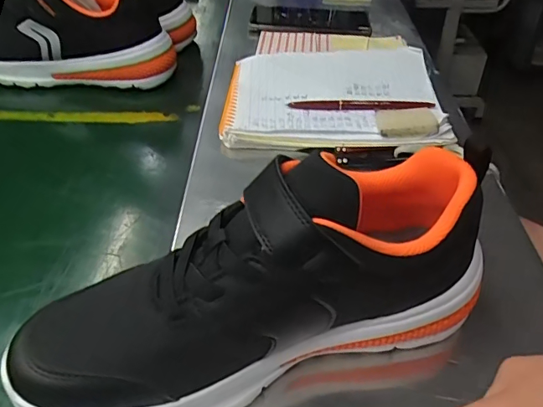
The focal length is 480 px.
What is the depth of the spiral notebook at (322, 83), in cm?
46.5
